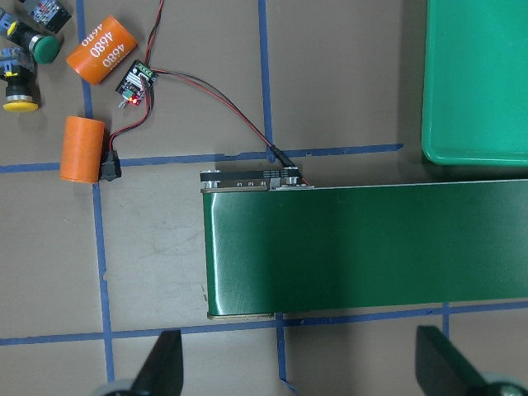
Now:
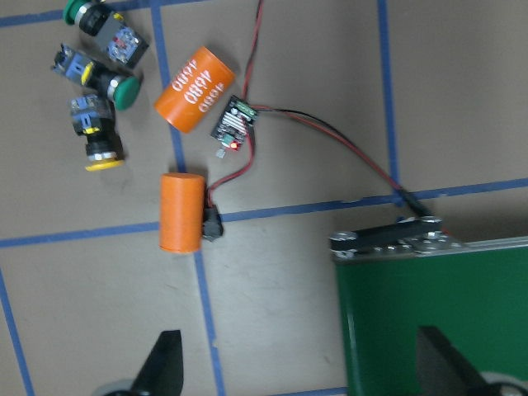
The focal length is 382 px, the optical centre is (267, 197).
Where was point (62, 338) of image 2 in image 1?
out of view
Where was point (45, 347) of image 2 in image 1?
out of view
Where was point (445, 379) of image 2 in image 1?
on the gripper
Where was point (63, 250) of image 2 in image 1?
out of view
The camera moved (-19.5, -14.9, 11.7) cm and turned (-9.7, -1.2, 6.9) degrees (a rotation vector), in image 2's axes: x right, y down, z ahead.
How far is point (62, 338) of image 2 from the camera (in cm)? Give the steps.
In image 1: out of view, so can't triangulate
Depth by eye ≈ 41.8 cm
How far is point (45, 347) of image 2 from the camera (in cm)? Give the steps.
In image 1: out of view, so can't triangulate
Depth by eye ≈ 42.0 cm
